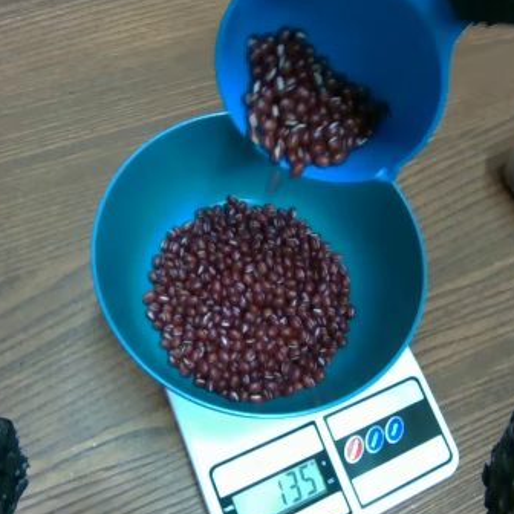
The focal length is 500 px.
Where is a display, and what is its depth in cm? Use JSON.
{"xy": [288, 485], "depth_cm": 28.0}
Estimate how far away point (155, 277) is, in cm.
28.9
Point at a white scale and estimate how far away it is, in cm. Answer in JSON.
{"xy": [389, 432], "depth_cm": 30.0}
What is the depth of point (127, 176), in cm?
25.2
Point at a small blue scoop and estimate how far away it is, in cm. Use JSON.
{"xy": [400, 72], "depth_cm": 18.2}
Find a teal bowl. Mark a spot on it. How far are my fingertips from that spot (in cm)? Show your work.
Where the fingertips would meet: pixel (261, 447), depth: about 9.5 cm
Teal bowl: pixel (120, 257), depth: about 26.3 cm
Ahead = object depth - fingertip depth = 26.3 - 9.5 = 16.8 cm
Right of the fingertips: about -7.7 cm
Down from the fingertips: about -4.1 cm
Straight-line distance = sqrt(ahead^2 + right^2 + down^2) = sqrt(16.8^2 + (-7.7)^2 + (-4.1)^2) = 18.9 cm
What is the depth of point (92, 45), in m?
0.418
